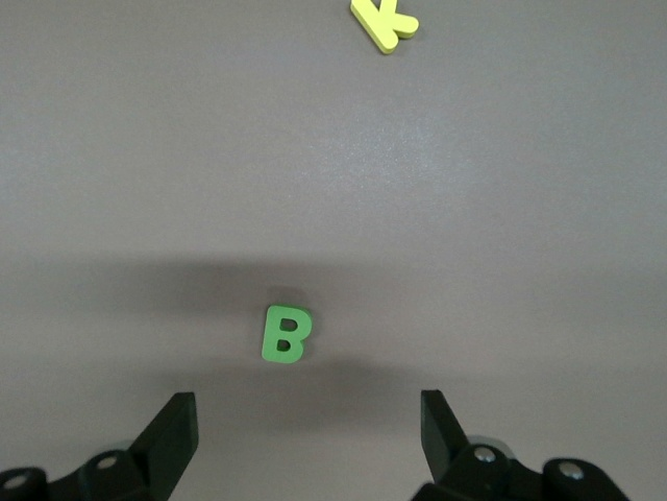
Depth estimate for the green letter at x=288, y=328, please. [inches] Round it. 9 inches.
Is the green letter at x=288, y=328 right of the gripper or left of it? Left.
